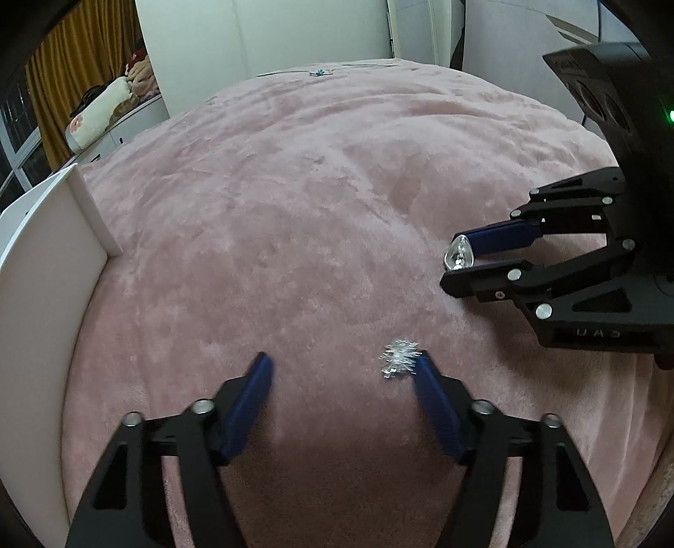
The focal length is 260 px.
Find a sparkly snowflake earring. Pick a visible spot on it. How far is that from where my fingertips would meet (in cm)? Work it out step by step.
Where the fingertips would meet: pixel (339, 358), depth ≈ 13.1 cm
Sparkly snowflake earring: pixel (399, 358), depth ≈ 11.5 cm
Forward = object depth - fingertip depth = 11.5 - 13.1 = -1.6 cm
Right of the fingertips ≈ 2.8 cm
Down from the fingertips ≈ -0.3 cm
Total distance = √(forward² + right² + down²) = √((-1.6)² + 2.8² + (-0.3)²) = 3.2 cm
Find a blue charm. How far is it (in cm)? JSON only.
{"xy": [318, 73], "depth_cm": 36.5}
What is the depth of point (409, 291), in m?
0.14
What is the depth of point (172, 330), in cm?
12.5
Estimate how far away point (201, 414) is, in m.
0.07
